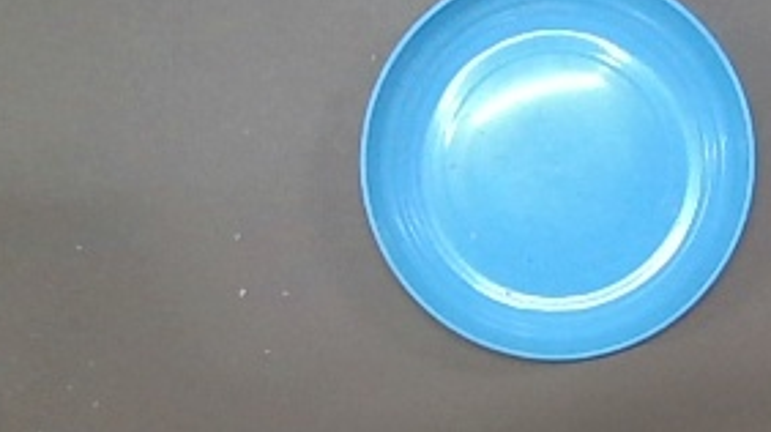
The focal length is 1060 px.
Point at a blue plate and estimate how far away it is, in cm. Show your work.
Position in the image: (559, 151)
Endpoints: (362, 161), (753, 161)
Size in pixels = 753 - 362 = 391 px
Real size ≈ 19.9 cm
Depth = focal length × real size / size in pixels = 1060 × 19.9 / 391 = 53.9 cm
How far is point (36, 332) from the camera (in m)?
0.574
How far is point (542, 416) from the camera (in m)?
0.578
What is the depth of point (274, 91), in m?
0.555
